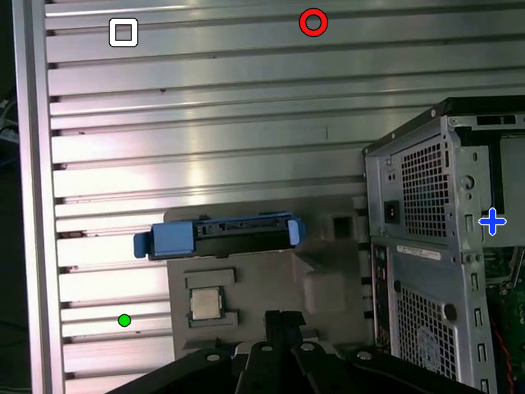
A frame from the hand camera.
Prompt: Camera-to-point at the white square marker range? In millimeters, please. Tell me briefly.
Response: Roughly 387 millimeters.

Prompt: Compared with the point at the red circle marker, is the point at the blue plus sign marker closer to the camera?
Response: yes

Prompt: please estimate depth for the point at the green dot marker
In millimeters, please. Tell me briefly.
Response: Approximately 372 millimeters.

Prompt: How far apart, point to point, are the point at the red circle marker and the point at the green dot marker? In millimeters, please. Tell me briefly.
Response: About 417 millimeters apart.

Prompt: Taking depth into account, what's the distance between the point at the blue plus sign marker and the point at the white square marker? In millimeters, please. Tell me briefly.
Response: About 423 millimeters.

